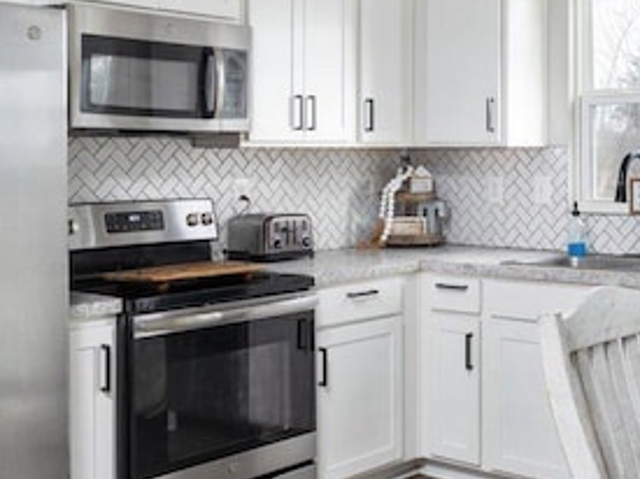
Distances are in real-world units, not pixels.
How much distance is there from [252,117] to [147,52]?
55 cm

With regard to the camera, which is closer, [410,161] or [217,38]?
[217,38]

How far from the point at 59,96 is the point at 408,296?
5.68 ft

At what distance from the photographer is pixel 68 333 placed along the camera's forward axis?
305 cm

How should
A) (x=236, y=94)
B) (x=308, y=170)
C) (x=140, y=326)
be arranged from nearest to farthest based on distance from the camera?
(x=140, y=326) < (x=236, y=94) < (x=308, y=170)

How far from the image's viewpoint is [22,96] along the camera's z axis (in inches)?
112

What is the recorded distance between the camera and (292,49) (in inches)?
162

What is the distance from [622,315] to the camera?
76.4 inches

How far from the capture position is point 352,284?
3.93m

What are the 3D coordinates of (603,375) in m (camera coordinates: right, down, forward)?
(0.52, 0.25, 1.87)

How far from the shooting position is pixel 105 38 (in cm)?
343

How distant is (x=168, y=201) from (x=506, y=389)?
4.78ft

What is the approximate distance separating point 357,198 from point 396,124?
45 centimetres

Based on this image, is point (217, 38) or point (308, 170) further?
point (308, 170)

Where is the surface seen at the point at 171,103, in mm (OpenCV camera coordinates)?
(-504, -470, 3634)

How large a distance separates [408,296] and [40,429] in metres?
1.65

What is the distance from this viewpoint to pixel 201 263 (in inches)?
155

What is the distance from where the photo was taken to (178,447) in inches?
132

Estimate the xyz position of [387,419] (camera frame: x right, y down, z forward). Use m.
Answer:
(0.27, 0.70, 4.09)

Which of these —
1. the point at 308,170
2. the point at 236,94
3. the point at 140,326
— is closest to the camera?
the point at 140,326

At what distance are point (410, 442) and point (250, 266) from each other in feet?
3.39

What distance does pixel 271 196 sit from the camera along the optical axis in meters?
4.47
